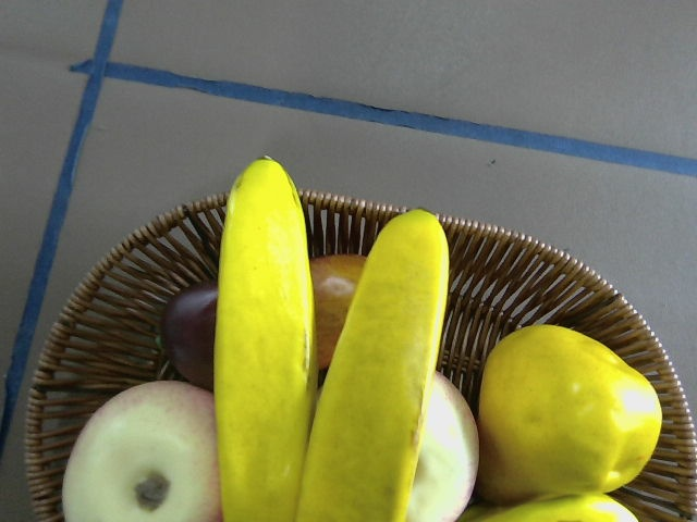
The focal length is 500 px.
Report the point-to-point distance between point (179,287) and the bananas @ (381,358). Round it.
14 cm

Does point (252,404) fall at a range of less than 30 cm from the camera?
yes

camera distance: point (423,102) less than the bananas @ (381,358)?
no

